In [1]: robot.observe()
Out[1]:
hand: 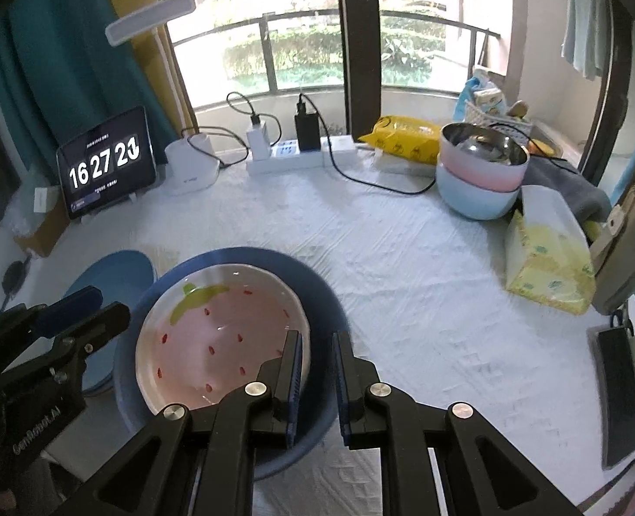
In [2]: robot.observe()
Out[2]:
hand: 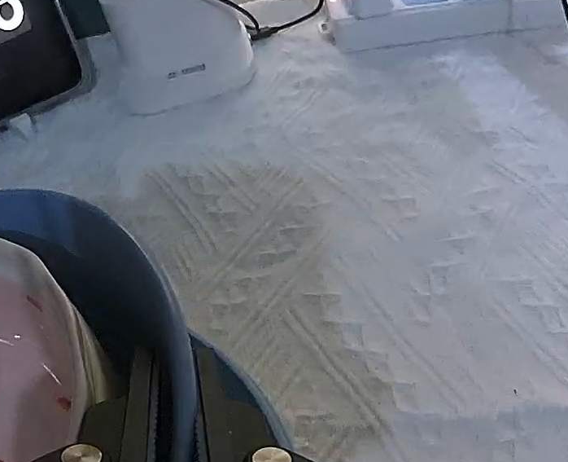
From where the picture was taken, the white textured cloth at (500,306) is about 20.5 cm away.
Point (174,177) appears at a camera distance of 28.7 cm.
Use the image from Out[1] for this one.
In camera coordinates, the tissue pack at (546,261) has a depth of 20.1 cm.
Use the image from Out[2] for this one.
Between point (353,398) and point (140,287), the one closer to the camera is point (140,287).
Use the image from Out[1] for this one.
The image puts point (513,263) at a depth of 23.0 cm.
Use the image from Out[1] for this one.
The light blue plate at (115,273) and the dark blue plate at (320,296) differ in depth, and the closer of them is the dark blue plate.
